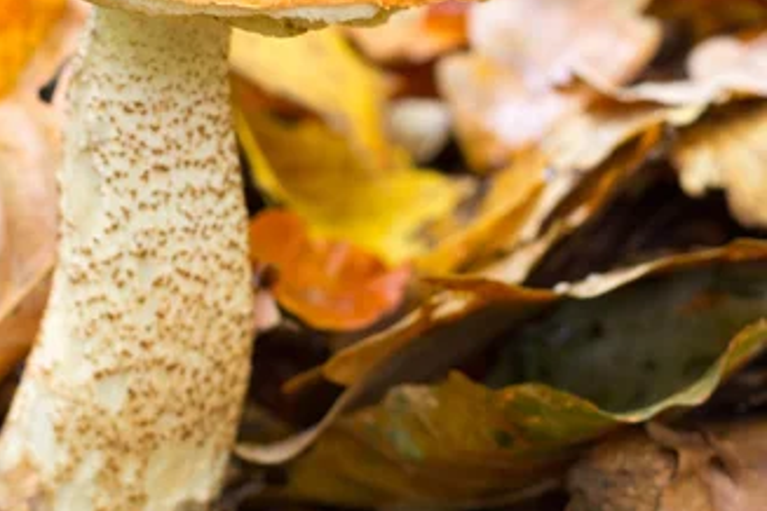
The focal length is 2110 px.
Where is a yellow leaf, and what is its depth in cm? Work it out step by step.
Location: (345, 186)
Edges: (240, 137), (437, 228)
Apparent size = √((437 - 240)² + (228 - 137)²) = 217 px
Real size ≈ 4.5 cm
Distance from the camera = focal length × real size / apparent size = 2110 × 4.5 / 217 = 43.8 cm
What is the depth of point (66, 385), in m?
0.339
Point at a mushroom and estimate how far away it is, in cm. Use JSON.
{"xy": [160, 118], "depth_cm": 32.5}
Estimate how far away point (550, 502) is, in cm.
36.4
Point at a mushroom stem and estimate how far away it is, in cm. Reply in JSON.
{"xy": [132, 338], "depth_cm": 33.3}
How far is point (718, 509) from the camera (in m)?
0.334
